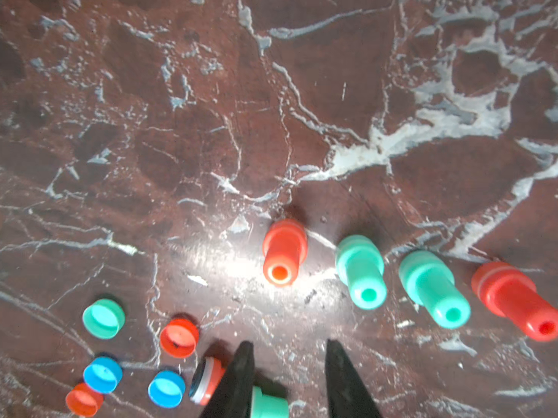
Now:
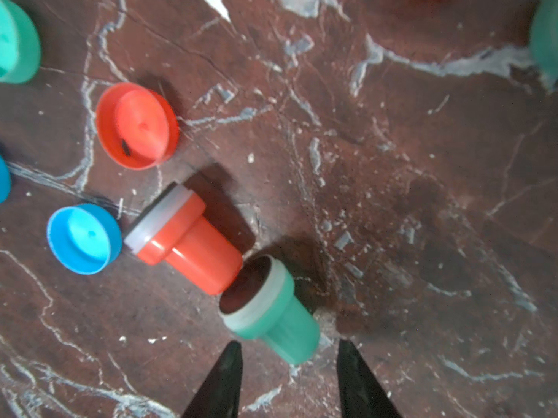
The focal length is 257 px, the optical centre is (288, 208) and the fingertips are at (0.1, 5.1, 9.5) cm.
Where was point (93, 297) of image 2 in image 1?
[176, 412]
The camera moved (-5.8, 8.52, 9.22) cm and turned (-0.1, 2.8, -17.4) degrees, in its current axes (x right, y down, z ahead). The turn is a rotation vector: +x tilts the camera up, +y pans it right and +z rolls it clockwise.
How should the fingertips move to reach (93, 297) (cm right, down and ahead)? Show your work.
In image 1: (176, 412)
Lens distortion: small, but non-square pixels can throw off triangulation
Depth by eye: about 11.8 cm
Right of the camera: about -9.0 cm
Down from the camera: about 3.8 cm
Offset = (right, down, depth) - fingertips = (-9.0, 3.8, 11.8) - (0.1, 5.1, 9.5) = (-9.1, -1.3, 2.3) cm
Between the fingers? no
